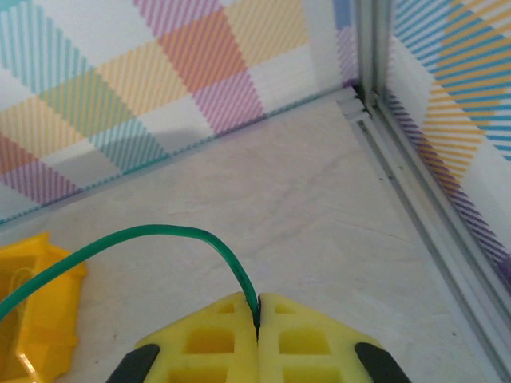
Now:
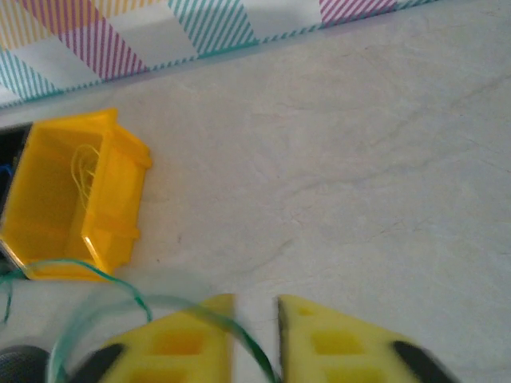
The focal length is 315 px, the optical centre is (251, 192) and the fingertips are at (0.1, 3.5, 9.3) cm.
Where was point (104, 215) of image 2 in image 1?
[40, 329]
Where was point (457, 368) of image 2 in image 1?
out of view
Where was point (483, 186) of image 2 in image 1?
[340, 239]
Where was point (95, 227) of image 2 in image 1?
[30, 342]
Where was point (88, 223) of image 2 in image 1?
[22, 340]
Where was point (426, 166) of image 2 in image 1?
[300, 232]
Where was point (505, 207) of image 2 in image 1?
[356, 252]
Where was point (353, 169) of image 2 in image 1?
[248, 245]
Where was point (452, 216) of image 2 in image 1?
[323, 267]
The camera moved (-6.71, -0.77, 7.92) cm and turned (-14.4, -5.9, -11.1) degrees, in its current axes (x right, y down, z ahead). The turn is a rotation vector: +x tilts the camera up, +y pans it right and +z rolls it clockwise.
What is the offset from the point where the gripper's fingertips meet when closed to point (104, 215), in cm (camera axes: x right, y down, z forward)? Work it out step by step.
Match in image 1: (40, 329)
Lens distortion: small, but the point shifts too little to triangulate reliably
Depth by eye ~ 31.1 cm
Right of the camera = (x - centre x) * depth / focal length = (104 - 251) * 31.1 / 315 = -14.5 cm
Down from the camera = (y - centre y) * depth / focal length = (215 - 192) * 31.1 / 315 = 2.3 cm
Offset = (right, down, depth) - fingertips = (-14.5, 2.3, 31.1) - (0.1, 3.5, 9.3) = (-14.6, -1.2, 21.8) cm
Is that point where the fingertips would close? no
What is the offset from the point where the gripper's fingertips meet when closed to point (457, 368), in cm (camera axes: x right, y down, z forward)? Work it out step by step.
Match in image 1: out of view, so can't triangulate
Depth by eye ~ 23.3 cm
Right of the camera ~ 15.4 cm
Down from the camera ~ 13.2 cm
Offset = (right, down, depth) - fingertips = (15.4, 13.2, 23.3) - (0.1, 3.5, 9.3) = (15.3, 9.7, 14.0) cm
Is that point where the fingertips would close? no
